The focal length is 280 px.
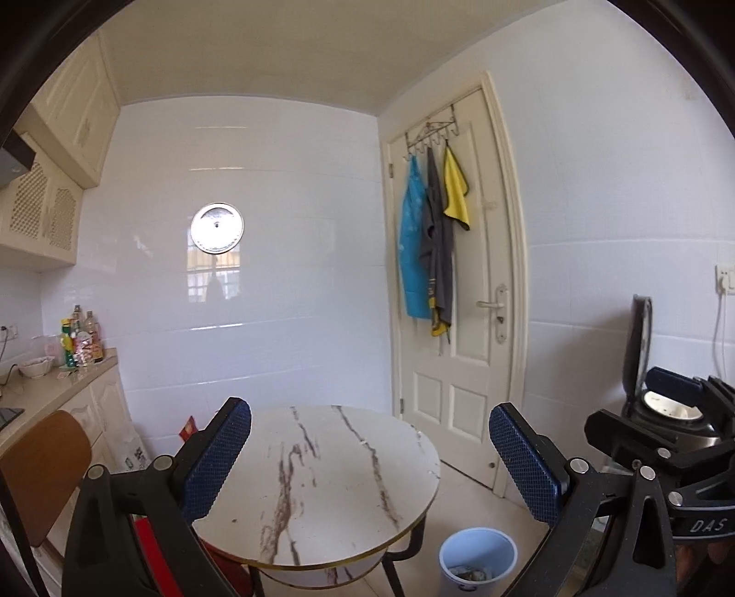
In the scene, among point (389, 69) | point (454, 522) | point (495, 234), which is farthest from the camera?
point (389, 69)

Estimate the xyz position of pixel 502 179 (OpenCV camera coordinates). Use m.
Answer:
(0.578, -0.623, 1.092)

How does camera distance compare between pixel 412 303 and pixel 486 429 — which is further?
pixel 412 303

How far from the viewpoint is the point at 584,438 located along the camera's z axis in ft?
2.735

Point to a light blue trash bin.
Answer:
(477, 562)

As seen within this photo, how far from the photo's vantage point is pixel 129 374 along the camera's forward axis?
4.028ft

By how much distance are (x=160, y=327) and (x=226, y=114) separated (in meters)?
1.385

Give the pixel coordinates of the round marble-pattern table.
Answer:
(321, 481)

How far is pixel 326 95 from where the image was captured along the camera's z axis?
1577 mm

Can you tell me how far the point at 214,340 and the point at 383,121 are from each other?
1.957 meters

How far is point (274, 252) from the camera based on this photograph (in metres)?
1.626

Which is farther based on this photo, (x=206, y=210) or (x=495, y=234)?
(x=206, y=210)

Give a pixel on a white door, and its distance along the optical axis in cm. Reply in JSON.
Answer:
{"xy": [464, 299], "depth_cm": 141.0}

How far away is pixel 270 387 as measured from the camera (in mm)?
1669

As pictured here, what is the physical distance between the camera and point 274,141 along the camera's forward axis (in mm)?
1540

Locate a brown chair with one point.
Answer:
[41, 473]

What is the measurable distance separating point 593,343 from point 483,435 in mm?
745

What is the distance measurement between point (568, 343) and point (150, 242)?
6.803ft

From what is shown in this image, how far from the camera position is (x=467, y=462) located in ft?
4.693

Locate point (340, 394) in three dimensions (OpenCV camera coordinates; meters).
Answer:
(-0.212, 0.489, 1.900)

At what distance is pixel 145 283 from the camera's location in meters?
1.260

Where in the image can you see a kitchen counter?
[50,391]
